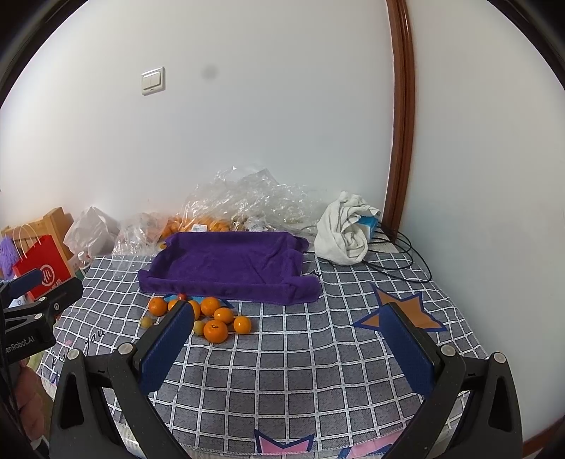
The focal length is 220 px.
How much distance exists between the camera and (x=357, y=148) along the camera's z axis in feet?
2.070

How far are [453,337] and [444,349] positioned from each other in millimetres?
394

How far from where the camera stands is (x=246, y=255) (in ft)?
1.790

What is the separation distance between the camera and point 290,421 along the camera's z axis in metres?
0.221

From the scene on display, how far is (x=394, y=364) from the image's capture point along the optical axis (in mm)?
279

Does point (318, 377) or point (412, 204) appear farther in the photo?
point (412, 204)

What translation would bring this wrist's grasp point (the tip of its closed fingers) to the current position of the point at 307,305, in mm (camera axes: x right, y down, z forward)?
(39, 91, 279)

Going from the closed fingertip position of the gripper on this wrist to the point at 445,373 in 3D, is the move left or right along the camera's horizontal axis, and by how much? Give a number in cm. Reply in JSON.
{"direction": "right", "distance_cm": 5.4}

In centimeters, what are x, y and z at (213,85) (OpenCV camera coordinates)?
(-21.9, -46.2, 50.3)

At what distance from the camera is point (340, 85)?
0.524m

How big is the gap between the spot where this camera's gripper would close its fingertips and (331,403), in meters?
0.230

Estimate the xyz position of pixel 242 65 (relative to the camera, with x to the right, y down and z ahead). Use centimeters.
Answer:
(-13.1, -51.4, 47.8)

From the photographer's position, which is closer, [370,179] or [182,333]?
[182,333]

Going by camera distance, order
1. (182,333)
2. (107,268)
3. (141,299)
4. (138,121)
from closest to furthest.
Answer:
1. (182,333)
2. (141,299)
3. (107,268)
4. (138,121)

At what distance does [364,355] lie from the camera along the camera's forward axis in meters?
0.302

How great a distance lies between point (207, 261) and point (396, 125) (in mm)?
699

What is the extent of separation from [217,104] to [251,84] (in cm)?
11.9

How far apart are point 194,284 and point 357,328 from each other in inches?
12.85

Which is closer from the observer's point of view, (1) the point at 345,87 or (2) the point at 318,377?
(2) the point at 318,377

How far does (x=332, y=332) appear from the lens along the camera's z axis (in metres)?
0.341

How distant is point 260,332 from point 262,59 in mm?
703

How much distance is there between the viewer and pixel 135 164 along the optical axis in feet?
1.950

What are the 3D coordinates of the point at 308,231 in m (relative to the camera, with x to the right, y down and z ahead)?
(0.064, -0.026, 0.637)

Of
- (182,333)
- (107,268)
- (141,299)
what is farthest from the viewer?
(107,268)

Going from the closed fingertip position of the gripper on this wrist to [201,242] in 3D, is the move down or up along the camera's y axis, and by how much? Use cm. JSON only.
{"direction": "up", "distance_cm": 3.1}

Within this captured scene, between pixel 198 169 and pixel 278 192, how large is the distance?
271 millimetres

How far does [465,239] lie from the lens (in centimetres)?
38.4
